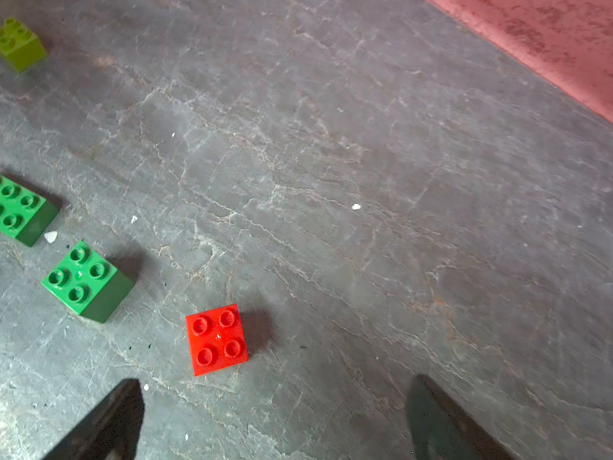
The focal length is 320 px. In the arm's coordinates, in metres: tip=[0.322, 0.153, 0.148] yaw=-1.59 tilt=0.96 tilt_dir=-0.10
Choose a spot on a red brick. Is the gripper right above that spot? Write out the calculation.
Red brick: pixel (217, 338)
Going straight down, the gripper lands at: (251, 399)
Gap right in the image ≈ -0.024 m
Gap up in the image ≈ 0.030 m
Image right, in the arm's axes = (cos(yaw), sin(yaw)) = (cos(-1.59), sin(-1.59)) = (-0.019, -1.000)
Image up, in the arm's axes = (-sin(yaw), cos(yaw)) = (1.000, -0.019)
Move = gap right × image right + gap up × image up = -0.024 × (-0.019, -1.000) + 0.030 × (1.000, -0.019) = (0.030, 0.023) m
Target = tip + move = (0.322, 0.153) + (0.030, 0.023) = (0.352, 0.176) m
Length of the move = √(0.030² + 0.023²) = 0.038 m
Lined up (within 0.02 m)? 0.038 ≥ 0.02, so no
